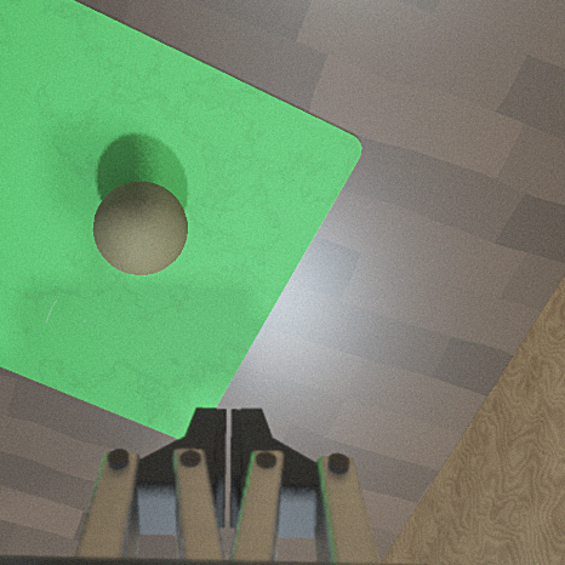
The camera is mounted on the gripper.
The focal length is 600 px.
Input: Along the gripper's axis, how far is the ball at (140,228) ahead of the jaws in meters? Return JSON.
Output: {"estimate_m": 0.190}
Input: Along the gripper's axis, how far is the spot at pixel (125,261) ahead of the jaws in meters? Return JSON.
Output: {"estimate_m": 0.191}
Input: How far to the side of the end effector does the ball at (140,228) lie in meters? Return JSON. Use signs: + is right.
Output: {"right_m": -0.051}
Input: From the jaws, how far left or right is the spot at pixel (125,261) in meters? Return JSON. Count right as positive.
Output: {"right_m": -0.060}
